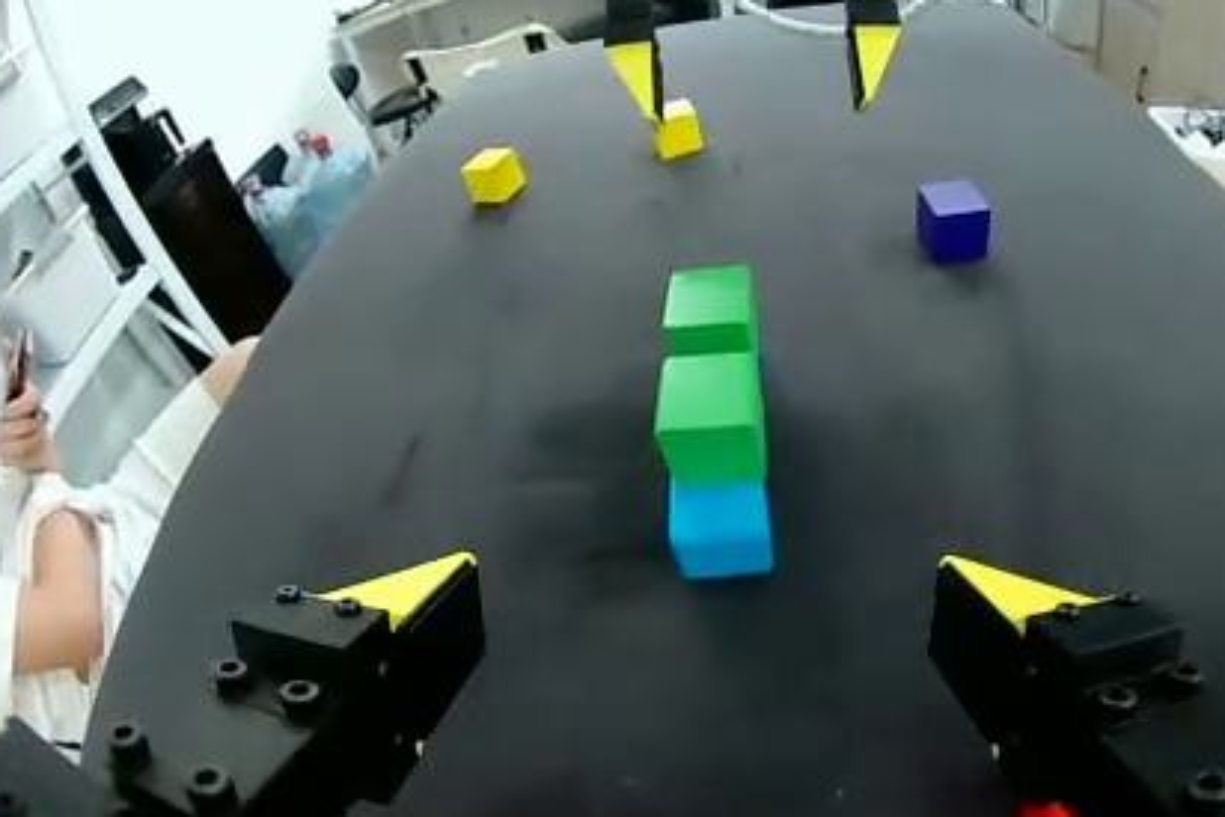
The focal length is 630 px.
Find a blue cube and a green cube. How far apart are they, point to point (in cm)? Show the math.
Blue cube: at (718, 518), depth ≈ 19.1 cm
Green cube: at (712, 426), depth ≈ 18.3 cm
Difference across the image ≈ 3.1 cm
Depth difference = 19.1 - 18.3 = 0.8 cm
Distance = √(difference across the image² + depth difference²) = √(3.1² + 0.8²) = 3.2 cm
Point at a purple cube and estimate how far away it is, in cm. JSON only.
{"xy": [955, 218], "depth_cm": 28.6}
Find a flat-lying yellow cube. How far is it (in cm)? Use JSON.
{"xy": [492, 173], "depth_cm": 42.2}
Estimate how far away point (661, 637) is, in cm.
19.4
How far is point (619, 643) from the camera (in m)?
0.194
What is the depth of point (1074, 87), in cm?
44.2
